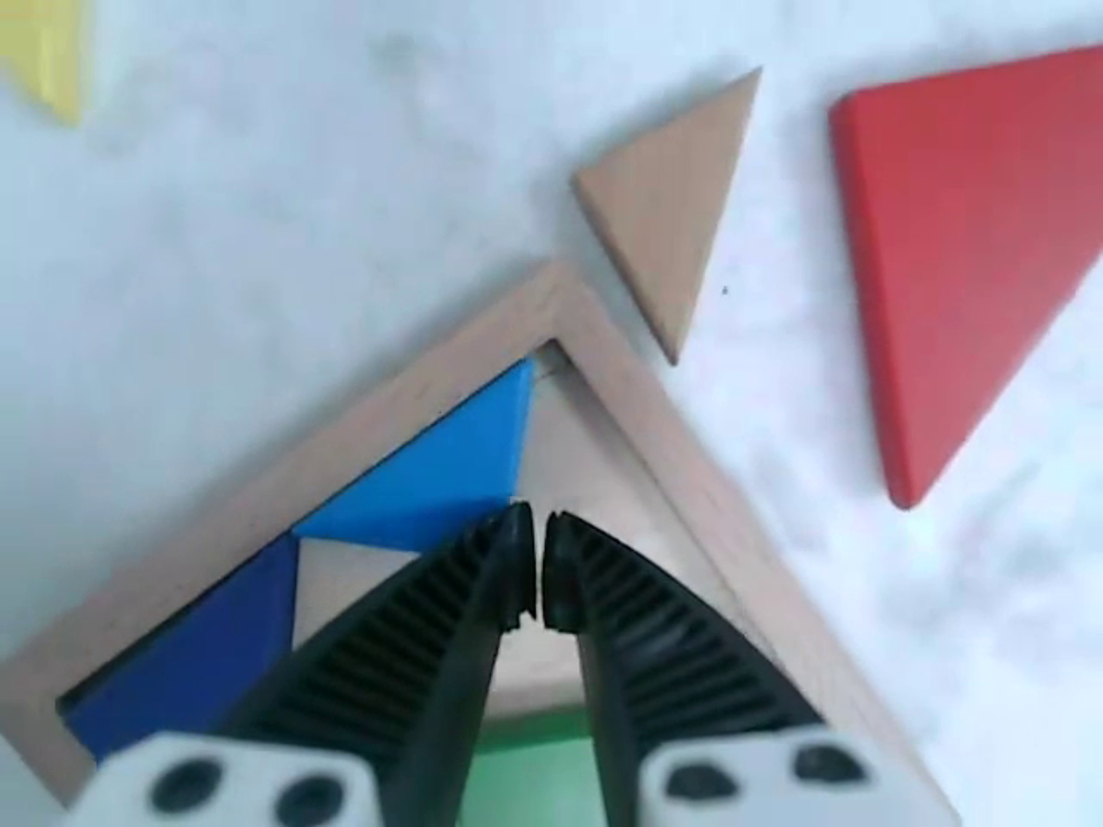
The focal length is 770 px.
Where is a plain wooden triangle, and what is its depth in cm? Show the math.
Position in the image: (671, 193)
Edge pixels: (573, 175), (720, 218)
Span in the image = √((720 - 573)² + (218 - 175)²) = 153 px
Real span ≈ 2.4 cm
Distance = focal length · real span / span in the image = 770 · 2.4 / 153 = 12.1 cm
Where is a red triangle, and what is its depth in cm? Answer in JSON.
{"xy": [965, 242], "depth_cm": 12.4}
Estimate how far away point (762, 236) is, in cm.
12.7
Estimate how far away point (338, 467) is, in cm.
12.4
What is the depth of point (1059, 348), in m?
0.134
